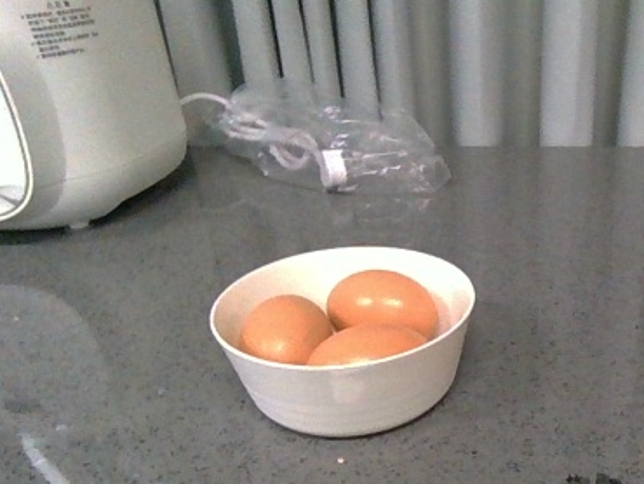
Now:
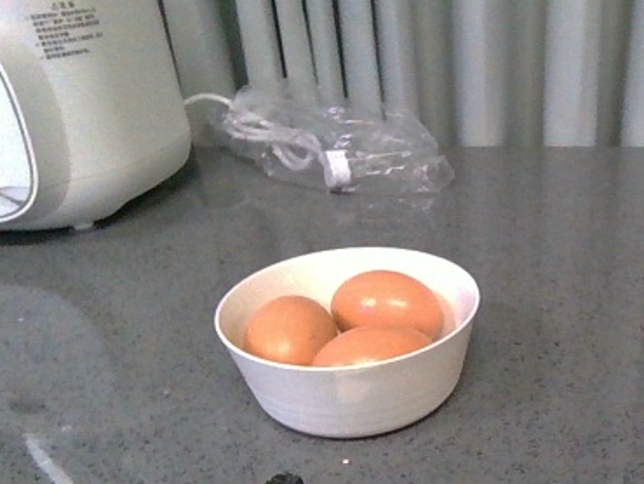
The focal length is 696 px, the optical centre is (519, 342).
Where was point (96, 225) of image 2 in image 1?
[92, 224]
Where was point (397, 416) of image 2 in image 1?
[392, 416]
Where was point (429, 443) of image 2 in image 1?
[424, 442]
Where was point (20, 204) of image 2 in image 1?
[15, 203]
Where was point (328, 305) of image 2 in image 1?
[323, 304]
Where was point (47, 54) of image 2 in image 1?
[43, 53]
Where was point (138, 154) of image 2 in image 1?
[134, 153]
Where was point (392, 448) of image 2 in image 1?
[387, 447]
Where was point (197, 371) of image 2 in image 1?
[192, 371]
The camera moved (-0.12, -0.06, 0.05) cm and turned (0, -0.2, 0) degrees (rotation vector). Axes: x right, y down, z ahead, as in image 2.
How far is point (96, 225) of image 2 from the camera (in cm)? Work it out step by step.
Match in image 1: (92, 224)
Lens distortion: small
Corrected for the turn = (92, 224) rotated by (0, 0.2, 0) degrees = (95, 224)
Shift in x = 95 - 96 = -1 px, too small to triangulate
Depth: about 53.4 cm
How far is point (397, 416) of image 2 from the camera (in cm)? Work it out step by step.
Match in image 1: (392, 416)
Lens distortion: small
Corrected for the turn = (392, 416) rotated by (0, 0.2, 0) degrees = (395, 416)
Shift in x = 395 - 397 = -2 px, too small to triangulate
Depth: about 30.5 cm
